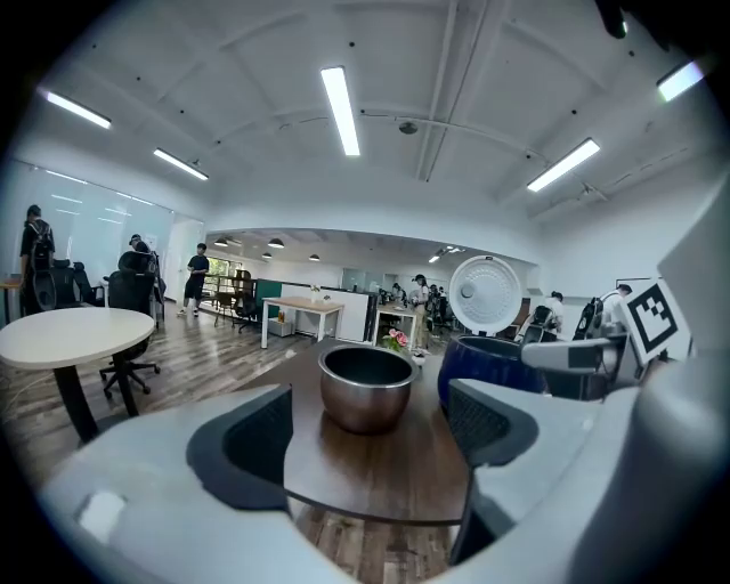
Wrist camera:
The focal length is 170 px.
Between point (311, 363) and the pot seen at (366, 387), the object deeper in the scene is point (311, 363).
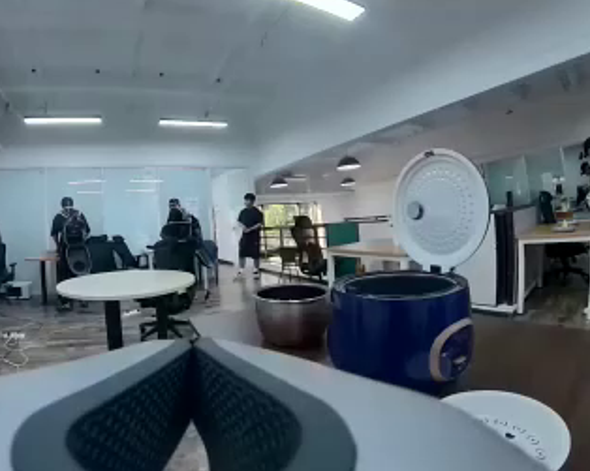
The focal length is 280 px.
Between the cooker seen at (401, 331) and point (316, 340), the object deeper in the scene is point (316, 340).
